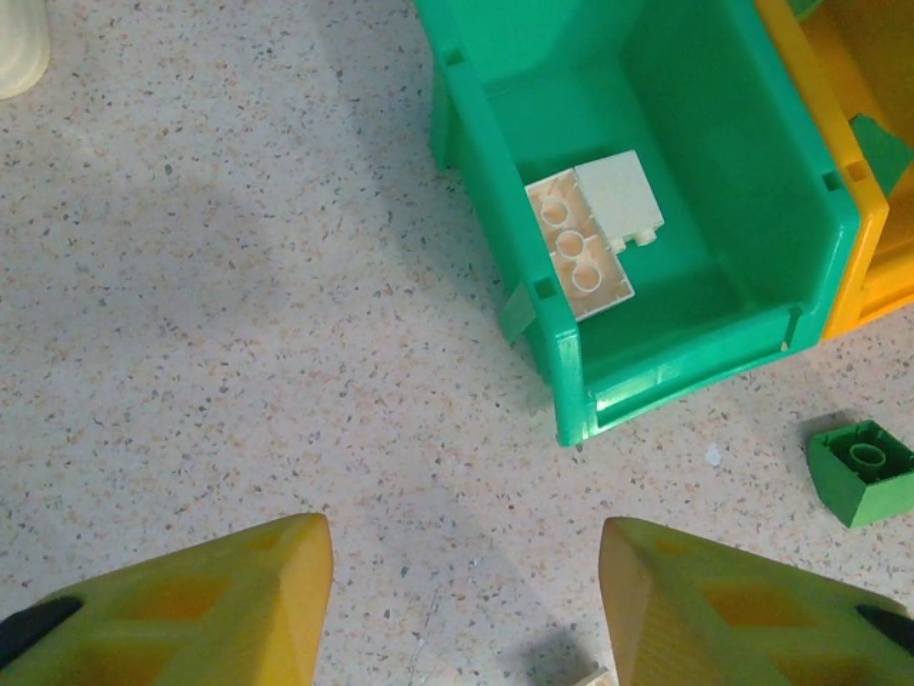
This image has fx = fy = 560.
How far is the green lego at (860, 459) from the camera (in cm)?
23.7
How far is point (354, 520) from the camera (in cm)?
24.2
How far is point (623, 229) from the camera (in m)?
0.25
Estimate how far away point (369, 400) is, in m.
0.25
